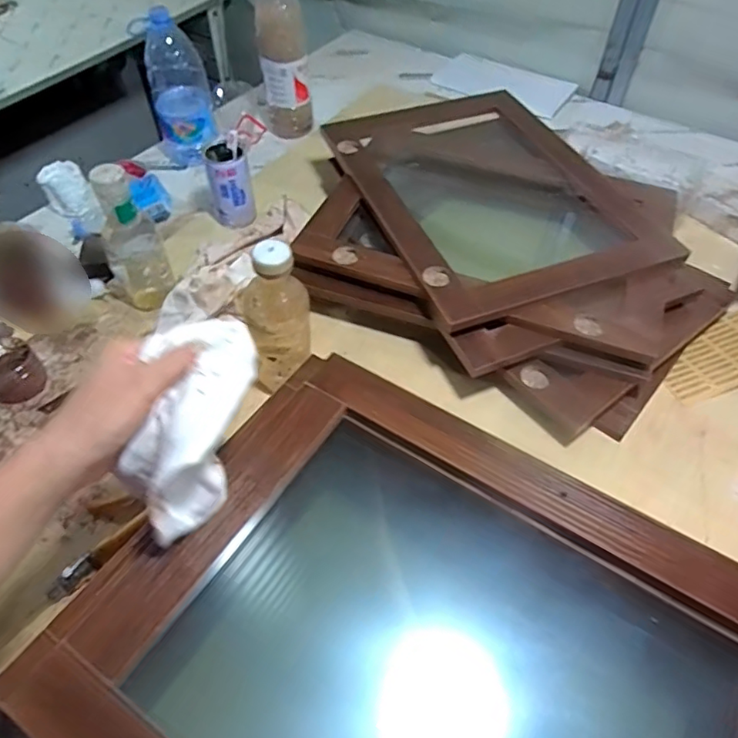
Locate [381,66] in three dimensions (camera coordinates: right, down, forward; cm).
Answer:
(3.0, -72.2, 132.7)

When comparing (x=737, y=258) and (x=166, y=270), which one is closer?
(x=166, y=270)

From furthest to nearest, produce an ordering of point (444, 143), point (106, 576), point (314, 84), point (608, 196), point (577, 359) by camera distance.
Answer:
point (314, 84), point (444, 143), point (608, 196), point (577, 359), point (106, 576)

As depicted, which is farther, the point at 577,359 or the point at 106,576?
the point at 577,359

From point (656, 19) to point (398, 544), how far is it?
3.623ft

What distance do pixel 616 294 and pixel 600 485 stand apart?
9.45 inches

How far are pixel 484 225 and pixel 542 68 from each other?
2.053 ft

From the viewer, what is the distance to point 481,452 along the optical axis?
0.466 m

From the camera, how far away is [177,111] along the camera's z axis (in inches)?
39.94

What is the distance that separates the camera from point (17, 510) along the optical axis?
33.2cm

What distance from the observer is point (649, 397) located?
2.325 ft

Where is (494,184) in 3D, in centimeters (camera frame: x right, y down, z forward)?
(20.1, -29.6, 89.2)

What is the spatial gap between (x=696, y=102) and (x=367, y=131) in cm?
73.2

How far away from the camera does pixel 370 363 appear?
0.730 meters

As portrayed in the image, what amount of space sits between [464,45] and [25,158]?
4.237 ft

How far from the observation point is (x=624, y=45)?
1117 mm

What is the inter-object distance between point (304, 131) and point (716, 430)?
0.896 m

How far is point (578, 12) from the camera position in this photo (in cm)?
114.4

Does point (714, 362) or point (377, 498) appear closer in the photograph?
point (377, 498)

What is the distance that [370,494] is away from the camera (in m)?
0.589

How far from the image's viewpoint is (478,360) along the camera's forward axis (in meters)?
0.648

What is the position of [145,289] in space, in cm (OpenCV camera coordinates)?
(-31.2, -11.2, 77.8)

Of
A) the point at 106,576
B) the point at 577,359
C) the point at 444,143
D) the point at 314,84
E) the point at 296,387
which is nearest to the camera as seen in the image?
the point at 106,576
